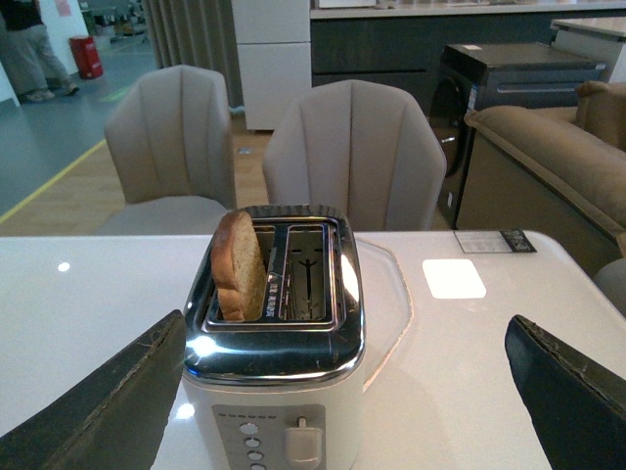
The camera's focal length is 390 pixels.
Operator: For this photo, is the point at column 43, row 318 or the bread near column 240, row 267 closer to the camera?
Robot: the bread near column 240, row 267
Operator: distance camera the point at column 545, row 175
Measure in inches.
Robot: 49.0 inches
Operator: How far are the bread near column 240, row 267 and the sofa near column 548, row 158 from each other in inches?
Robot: 50.1 inches
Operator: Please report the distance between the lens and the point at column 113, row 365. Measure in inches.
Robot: 3.0 inches
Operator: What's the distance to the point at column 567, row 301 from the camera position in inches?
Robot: 23.9 inches
